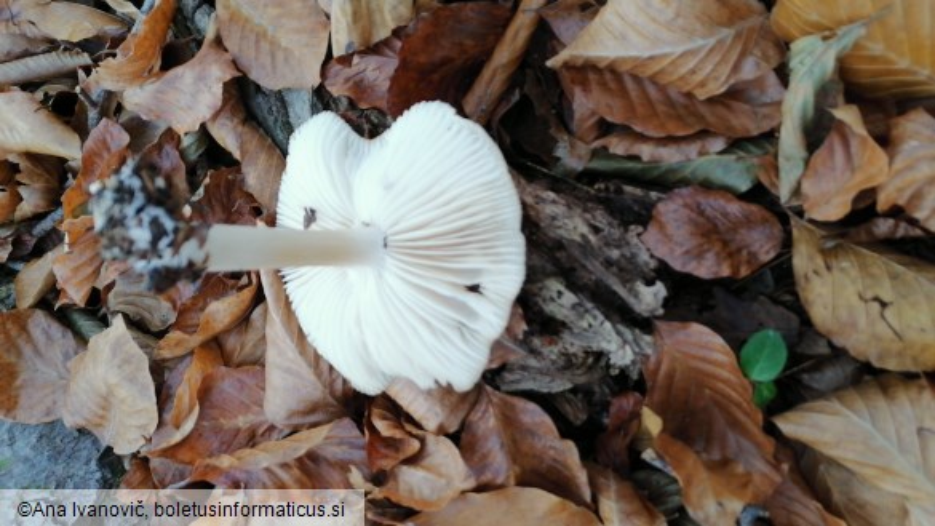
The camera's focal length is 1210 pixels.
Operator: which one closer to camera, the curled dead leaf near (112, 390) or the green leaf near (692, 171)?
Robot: The green leaf.
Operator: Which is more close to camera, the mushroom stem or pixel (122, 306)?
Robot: The mushroom stem.
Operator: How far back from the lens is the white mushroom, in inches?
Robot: Approx. 12.8 inches.
